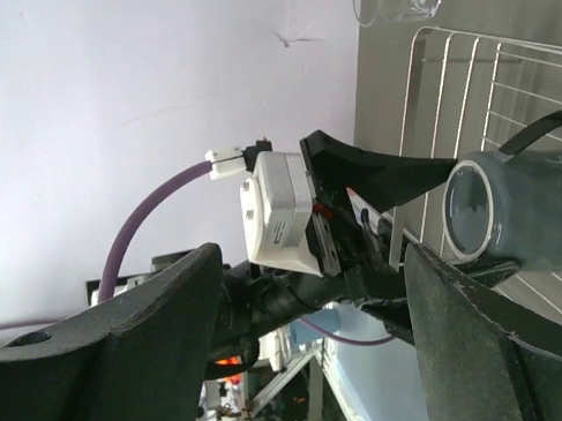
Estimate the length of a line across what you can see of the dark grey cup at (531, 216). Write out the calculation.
Real span ~ 9.5 cm
Edges: (531, 123), (531, 270)
Span in the image = 270 - 123 = 147 px
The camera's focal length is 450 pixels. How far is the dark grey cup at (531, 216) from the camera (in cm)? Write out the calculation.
Depth = focal length * real span / span in the image = 450 * 9.5 / 147 = 29.1 cm
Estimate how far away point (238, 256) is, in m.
0.959
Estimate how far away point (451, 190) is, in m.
0.335
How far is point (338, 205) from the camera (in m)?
0.307
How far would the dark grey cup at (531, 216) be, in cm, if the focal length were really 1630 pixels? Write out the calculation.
Depth = focal length * real span / span in the image = 1630 * 9.5 / 147 = 105.3 cm
